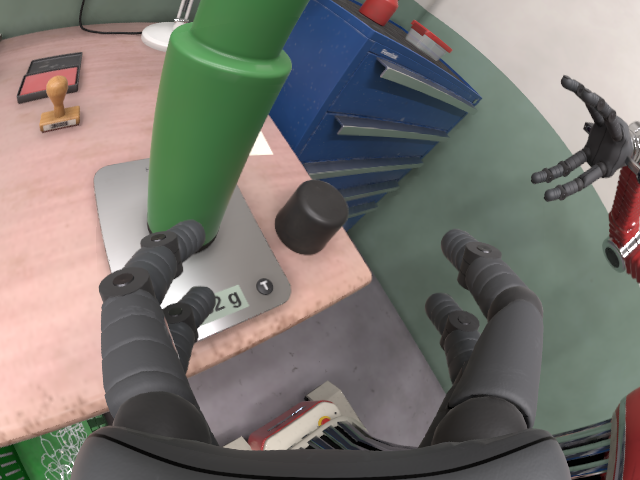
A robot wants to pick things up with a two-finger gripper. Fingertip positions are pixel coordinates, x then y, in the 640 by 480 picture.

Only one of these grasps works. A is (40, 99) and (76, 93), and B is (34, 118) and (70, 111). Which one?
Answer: A

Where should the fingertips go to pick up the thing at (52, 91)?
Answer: [[37, 102], [78, 93]]

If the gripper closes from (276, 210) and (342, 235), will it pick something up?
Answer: Yes

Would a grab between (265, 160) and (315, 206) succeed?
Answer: No

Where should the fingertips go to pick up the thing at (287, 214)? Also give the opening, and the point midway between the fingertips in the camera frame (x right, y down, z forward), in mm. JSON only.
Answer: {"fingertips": [[282, 193], [340, 240]], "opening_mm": 90, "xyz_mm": [-10, -27, 341]}

